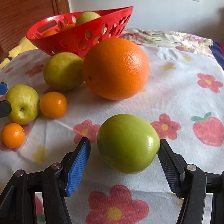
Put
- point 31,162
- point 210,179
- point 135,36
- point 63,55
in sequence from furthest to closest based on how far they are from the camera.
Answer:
point 135,36
point 63,55
point 31,162
point 210,179

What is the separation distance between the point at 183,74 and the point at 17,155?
29.1 cm

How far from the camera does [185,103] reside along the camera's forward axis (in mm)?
165

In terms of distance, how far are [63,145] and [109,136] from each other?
7.6 cm

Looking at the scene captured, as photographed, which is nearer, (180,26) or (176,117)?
(176,117)

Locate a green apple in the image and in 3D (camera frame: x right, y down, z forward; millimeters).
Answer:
(127, 141), at (11, 21, 92)

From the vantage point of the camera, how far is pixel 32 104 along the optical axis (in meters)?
0.152

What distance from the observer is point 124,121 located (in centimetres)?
10.2

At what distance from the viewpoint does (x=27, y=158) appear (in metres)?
0.138

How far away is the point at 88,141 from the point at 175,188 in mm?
78

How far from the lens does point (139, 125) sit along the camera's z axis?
9.9 cm

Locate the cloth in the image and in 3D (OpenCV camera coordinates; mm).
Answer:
(192,69), at (153, -79, 213)

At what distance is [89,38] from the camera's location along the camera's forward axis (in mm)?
188

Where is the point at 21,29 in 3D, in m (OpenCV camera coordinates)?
(-0.704, -0.597, 0.700)

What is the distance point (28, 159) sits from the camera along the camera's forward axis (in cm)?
13.7

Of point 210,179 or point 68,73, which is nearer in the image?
point 210,179

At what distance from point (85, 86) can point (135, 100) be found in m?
0.085

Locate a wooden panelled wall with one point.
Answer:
(7, 8)

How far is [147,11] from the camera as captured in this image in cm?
147.9

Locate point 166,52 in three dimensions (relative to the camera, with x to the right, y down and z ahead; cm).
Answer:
(12.0, -13.2, 26.2)
